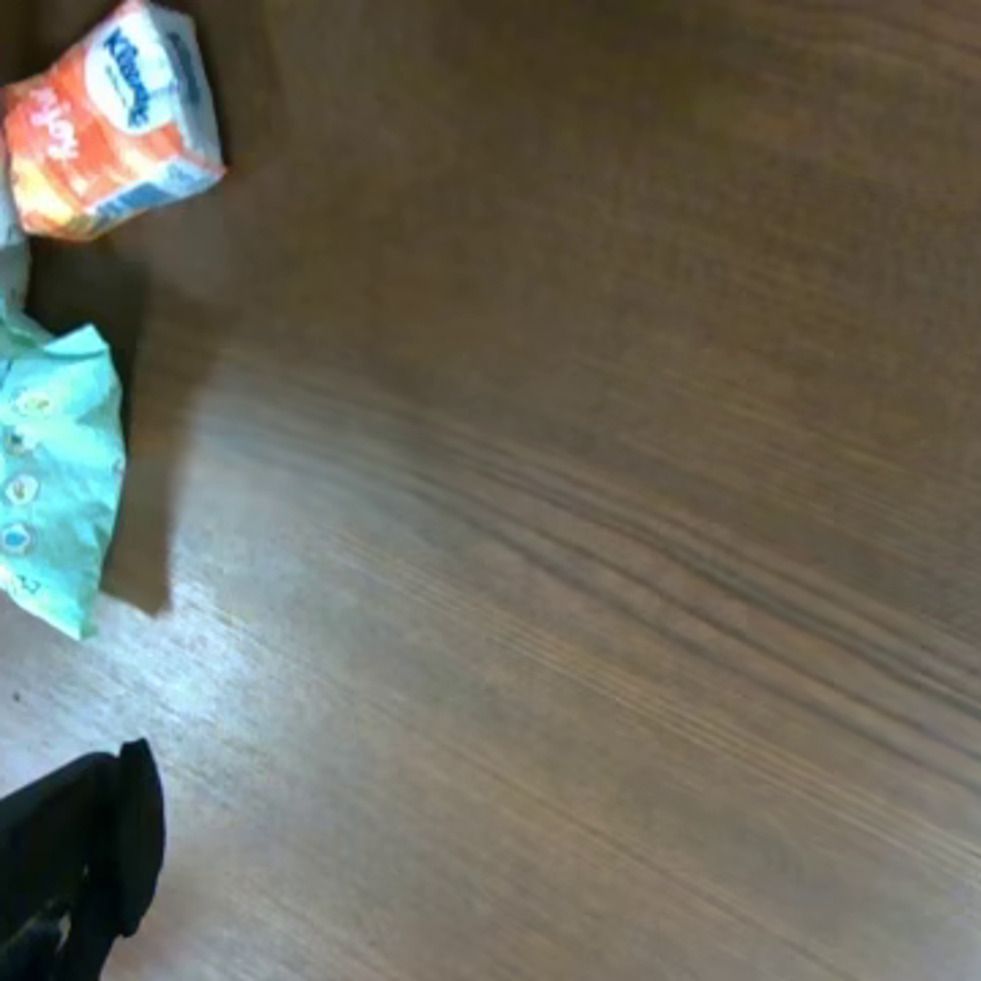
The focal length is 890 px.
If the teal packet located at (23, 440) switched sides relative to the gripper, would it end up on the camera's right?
yes

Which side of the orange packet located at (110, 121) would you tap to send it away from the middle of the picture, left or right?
right

